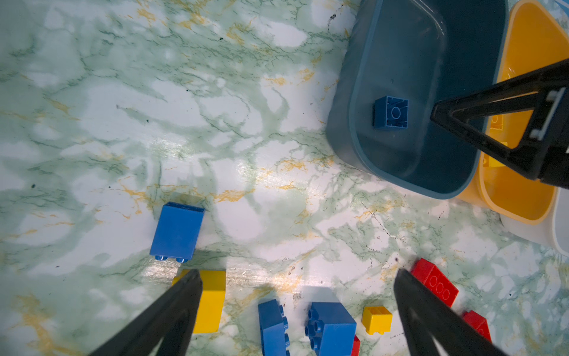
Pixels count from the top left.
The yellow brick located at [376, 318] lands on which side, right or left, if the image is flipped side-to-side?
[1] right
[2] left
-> [2]
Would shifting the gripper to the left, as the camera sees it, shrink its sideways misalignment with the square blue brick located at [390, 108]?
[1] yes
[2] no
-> [2]
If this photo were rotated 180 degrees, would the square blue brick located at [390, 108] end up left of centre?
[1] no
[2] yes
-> [2]
